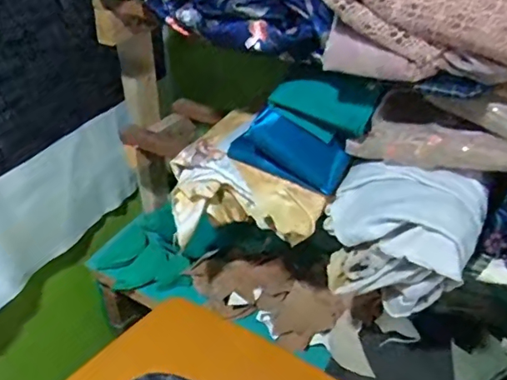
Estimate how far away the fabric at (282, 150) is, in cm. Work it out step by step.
Edges: (246, 130), (348, 170)
Actual size ~ 15.0 cm
Size in pixels = sqrt((348 - 246)**2 + (170 - 130)**2) = 110 px
Focal length ~ 520 px
Distance from the camera = focal length * actual size / size in pixels = 520 * 15.0 / 110 = 70.9 cm
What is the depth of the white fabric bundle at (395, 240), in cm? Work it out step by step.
Edges: (323, 226), (483, 226)
Actual size ~ 20.9 cm
Size in pixels = 483 - 323 = 160 px
Distance from the camera = focal length * actual size / size in pixels = 520 * 20.9 / 160 = 67.9 cm
